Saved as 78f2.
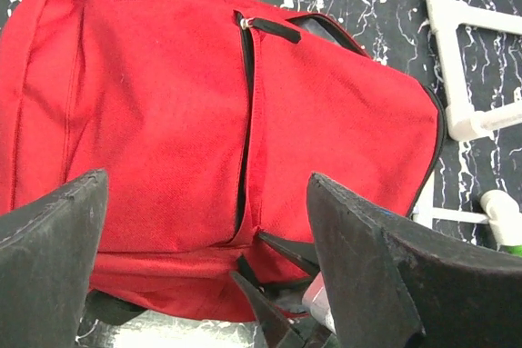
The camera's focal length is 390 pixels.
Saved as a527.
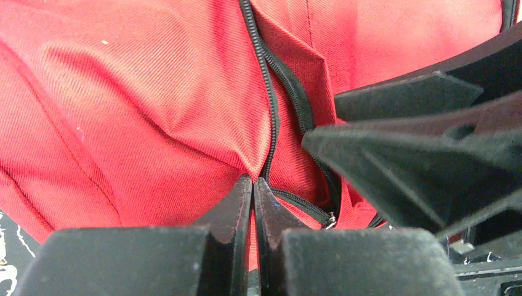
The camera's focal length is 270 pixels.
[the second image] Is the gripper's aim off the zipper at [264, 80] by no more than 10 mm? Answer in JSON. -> {"answer": false}
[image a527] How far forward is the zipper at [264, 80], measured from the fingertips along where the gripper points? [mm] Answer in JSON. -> {"answer_mm": 58}
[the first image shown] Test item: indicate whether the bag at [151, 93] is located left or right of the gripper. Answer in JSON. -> {"answer": "left"}
